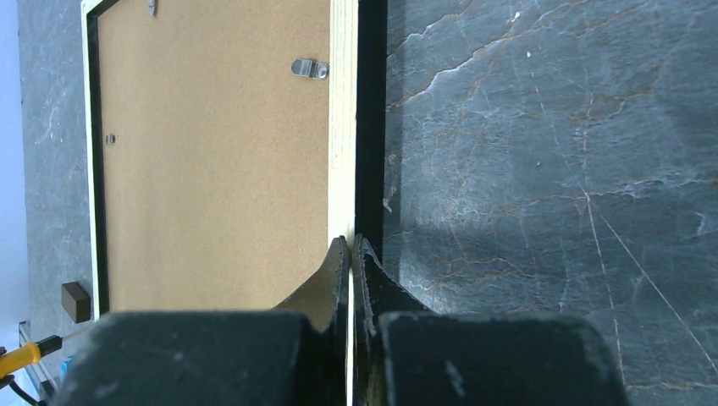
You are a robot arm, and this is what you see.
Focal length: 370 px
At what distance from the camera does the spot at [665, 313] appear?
roughly 105 mm
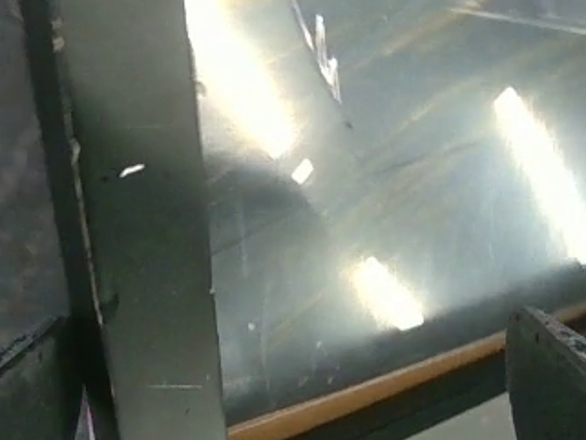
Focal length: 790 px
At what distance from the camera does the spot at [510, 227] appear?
roughly 203 mm
